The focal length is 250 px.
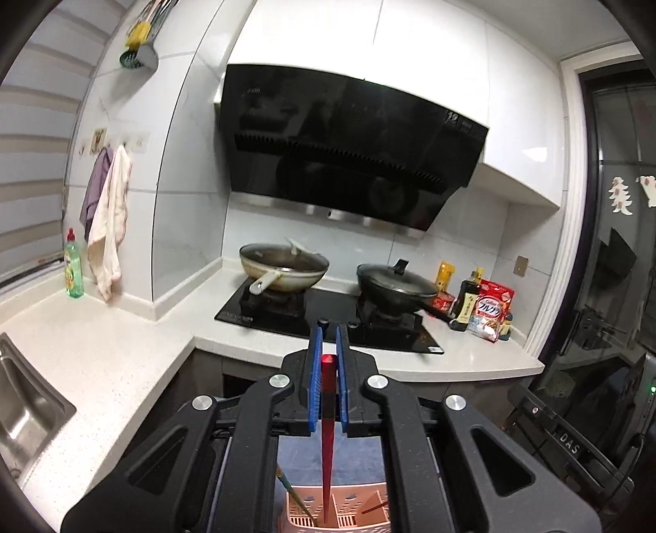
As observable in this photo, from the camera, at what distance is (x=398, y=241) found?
1162 millimetres

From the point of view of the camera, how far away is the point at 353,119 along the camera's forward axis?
681 mm

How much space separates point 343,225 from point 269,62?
75.3 cm

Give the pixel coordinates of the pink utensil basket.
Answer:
(353, 511)

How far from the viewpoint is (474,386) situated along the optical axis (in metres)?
0.708

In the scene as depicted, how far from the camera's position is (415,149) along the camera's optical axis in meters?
0.724

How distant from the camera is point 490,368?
27.61 inches

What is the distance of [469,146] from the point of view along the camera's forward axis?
2.253 ft

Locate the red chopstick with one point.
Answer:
[327,435]

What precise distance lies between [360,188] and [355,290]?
0.471 meters

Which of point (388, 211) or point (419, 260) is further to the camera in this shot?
point (419, 260)

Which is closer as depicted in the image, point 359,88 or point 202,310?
point 359,88

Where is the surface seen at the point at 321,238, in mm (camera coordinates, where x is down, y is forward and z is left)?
(-125, 1143, 33)

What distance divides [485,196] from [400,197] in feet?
1.882

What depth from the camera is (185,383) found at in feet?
1.865

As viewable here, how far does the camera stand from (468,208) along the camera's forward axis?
113.7 cm

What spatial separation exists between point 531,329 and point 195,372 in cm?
134.5

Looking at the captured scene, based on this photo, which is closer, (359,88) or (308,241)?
(359,88)

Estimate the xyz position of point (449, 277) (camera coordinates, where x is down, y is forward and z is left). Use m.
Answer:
(0.058, 1.174, -0.613)
